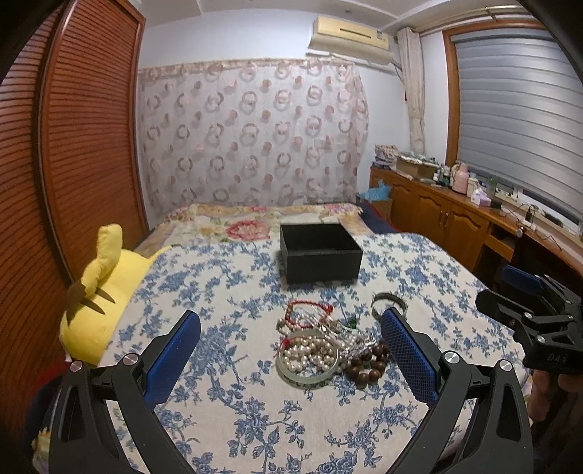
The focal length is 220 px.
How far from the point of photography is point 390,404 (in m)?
0.177

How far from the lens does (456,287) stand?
34.7 cm

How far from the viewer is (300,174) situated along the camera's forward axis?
7.086ft

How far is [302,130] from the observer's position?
1.959 metres

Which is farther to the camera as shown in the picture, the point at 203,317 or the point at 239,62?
the point at 239,62

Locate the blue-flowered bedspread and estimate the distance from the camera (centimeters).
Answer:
(255, 419), 16.8 centimeters

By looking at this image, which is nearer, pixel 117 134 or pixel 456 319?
pixel 456 319

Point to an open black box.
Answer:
(321, 253)

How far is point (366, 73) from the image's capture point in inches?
68.60

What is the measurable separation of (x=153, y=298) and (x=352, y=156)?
7.424ft

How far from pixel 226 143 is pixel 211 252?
1.791 metres

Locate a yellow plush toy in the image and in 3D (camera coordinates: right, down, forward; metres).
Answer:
(106, 288), at (-0.494, 0.108, 0.439)

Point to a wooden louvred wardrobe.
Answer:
(73, 146)

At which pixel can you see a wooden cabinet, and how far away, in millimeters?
[437,212], 1398 millimeters

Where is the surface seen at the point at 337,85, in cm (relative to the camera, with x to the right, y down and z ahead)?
(45.5, -161.7, 176.6)

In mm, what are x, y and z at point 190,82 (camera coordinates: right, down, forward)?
(-946, -1548, 1515)

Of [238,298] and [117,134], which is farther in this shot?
[117,134]

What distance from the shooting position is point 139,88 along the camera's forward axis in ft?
4.545

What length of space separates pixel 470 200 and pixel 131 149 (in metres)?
2.202

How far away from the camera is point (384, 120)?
2.018m

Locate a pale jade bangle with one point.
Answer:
(292,374)

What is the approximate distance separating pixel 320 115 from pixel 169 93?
1489 mm

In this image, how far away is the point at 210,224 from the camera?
1277mm
